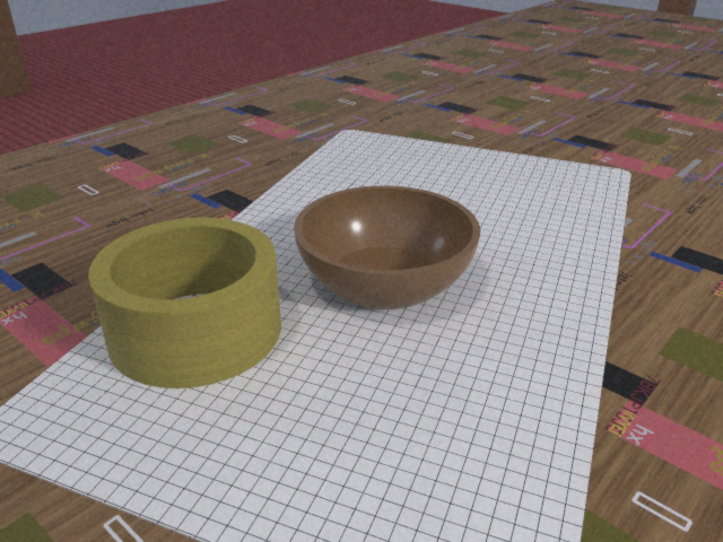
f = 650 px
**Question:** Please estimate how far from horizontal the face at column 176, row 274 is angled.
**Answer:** 90°

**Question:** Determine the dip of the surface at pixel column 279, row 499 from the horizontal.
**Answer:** 0°

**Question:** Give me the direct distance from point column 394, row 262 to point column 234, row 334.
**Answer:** 14.0 centimetres

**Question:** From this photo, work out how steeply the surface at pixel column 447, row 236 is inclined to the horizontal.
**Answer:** 60°

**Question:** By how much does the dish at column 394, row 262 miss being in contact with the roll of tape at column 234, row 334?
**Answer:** 1.8 centimetres

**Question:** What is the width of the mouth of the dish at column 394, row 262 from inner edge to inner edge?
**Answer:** 10.5 centimetres

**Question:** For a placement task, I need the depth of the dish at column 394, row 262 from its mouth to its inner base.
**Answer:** 3.6 centimetres

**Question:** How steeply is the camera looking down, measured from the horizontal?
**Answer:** 32°

